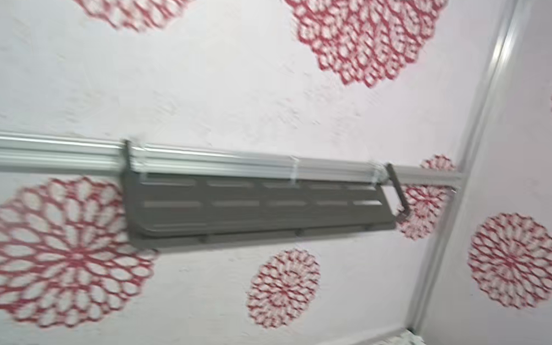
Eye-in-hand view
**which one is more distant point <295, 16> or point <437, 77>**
Point <437, 77>

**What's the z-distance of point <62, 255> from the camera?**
0.507 meters

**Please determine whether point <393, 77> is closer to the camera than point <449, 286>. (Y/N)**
Y

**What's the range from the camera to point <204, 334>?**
0.643 meters

